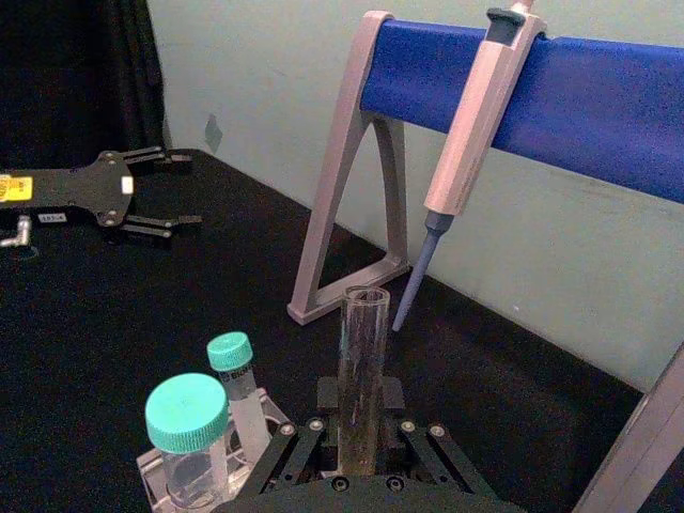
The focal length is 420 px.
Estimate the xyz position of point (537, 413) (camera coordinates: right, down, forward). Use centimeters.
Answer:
(16.0, 12.7, 33.8)

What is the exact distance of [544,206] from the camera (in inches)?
14.95

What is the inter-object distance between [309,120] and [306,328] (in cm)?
30.5

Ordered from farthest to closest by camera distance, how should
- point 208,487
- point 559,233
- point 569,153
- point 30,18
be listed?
point 30,18, point 559,233, point 569,153, point 208,487

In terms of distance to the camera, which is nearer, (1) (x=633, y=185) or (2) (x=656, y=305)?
(1) (x=633, y=185)

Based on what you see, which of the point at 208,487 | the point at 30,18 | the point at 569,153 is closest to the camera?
the point at 208,487

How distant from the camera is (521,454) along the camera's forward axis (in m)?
0.307

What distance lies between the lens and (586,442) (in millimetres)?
318

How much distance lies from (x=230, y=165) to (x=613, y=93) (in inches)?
26.01

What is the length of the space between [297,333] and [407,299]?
0.142 meters

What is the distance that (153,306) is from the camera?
1.415ft

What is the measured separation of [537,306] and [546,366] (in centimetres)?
6.2

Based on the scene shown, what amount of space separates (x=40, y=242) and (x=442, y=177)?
52.4cm

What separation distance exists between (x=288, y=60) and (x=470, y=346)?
17.13 inches

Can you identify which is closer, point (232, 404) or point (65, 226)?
point (232, 404)

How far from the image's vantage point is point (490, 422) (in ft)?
1.083

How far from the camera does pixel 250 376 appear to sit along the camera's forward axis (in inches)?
8.57

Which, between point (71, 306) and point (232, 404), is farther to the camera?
point (71, 306)

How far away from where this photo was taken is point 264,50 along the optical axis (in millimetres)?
597

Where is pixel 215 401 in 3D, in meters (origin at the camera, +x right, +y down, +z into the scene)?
(-0.054, 0.063, 0.183)

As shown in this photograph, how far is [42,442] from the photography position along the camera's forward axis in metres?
0.298

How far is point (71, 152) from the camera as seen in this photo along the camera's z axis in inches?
33.44

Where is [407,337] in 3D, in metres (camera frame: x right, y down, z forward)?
(0.066, 0.078, 0.408)
